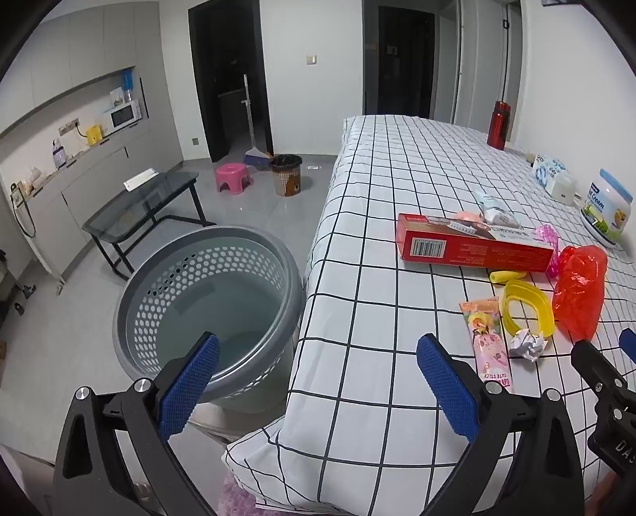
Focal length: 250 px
### Which one is more in the foreground, the surface at (302, 70) or the pink snack wrapper located at (489, 346)? Write null for anything that's not in the picture.
the pink snack wrapper located at (489, 346)

### please estimate depth for the surface at (456, 275)
(in centimeters)
24.0 cm

### Point to a red carton. Write null for anything that's not in the picture.
(471, 244)

### Point to the brown bin, then give the depth in centimeters. Write null for anything that's not in the picture.
(287, 174), 172.8 cm

